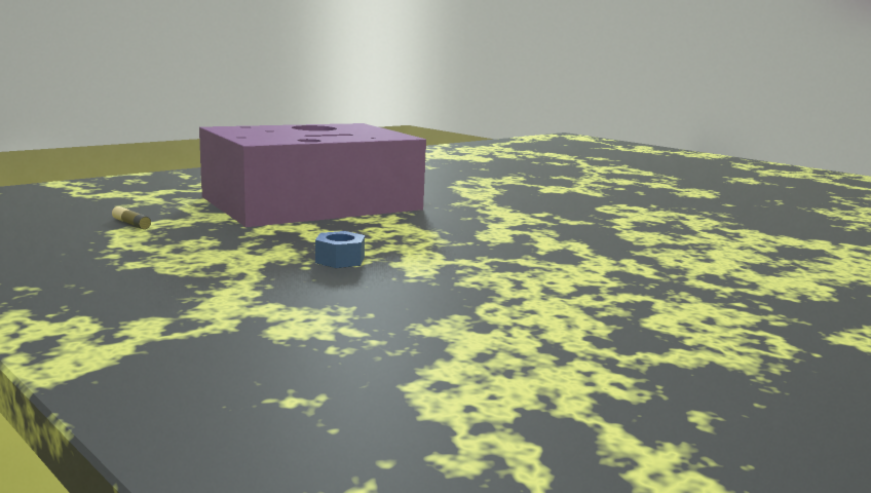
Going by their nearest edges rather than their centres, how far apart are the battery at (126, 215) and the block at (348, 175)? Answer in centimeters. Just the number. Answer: 6.7
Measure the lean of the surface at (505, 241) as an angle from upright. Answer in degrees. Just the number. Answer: 90
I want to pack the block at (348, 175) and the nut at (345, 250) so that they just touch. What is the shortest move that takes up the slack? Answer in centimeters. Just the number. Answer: 9.7
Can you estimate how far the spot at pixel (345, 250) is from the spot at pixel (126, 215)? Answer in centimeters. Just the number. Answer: 20.2
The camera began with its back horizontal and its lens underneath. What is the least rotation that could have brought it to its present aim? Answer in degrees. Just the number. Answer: 74
